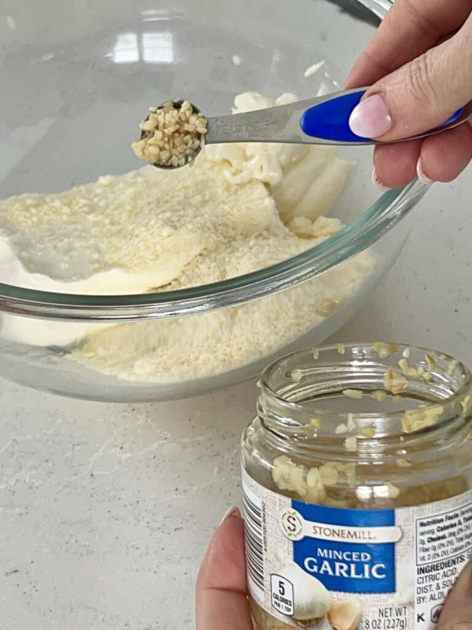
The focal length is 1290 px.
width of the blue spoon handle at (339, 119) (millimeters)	14
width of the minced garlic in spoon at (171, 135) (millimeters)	23
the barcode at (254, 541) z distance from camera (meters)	0.370
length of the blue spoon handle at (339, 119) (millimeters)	50
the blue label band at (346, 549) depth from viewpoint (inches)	13.6
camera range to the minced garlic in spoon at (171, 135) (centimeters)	43.3
